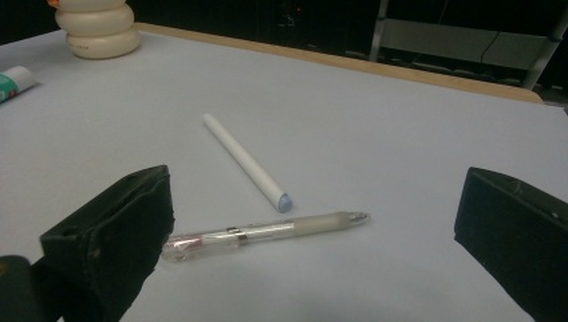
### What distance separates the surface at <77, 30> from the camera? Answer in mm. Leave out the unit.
406

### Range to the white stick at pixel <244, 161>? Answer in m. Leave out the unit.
0.241

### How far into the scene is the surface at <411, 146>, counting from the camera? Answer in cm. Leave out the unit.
27.2

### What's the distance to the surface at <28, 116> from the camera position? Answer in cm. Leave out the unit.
31.3

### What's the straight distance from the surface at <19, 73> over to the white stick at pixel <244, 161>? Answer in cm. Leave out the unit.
32.1

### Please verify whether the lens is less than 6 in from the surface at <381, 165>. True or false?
false

